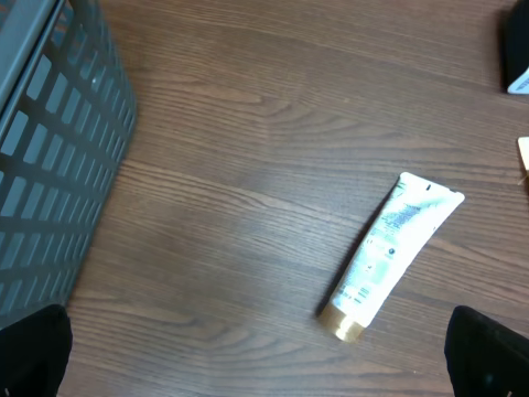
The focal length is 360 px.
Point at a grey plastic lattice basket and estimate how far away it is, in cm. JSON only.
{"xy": [18, 97], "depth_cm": 19.0}
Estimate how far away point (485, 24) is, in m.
0.483
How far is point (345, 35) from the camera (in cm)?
47.6
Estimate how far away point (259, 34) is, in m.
0.474
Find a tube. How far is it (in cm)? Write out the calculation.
Pixel: (422, 202)
Endpoints: (326, 326), (434, 183)
Span in pixels = sqrt((434 - 326)^2 + (326 - 183)^2) = 179 px
Real span ≈ 21.0 cm
Distance from the camera = focal length * real span / span in pixels = 360 * 21.0 / 179 = 42.2 cm
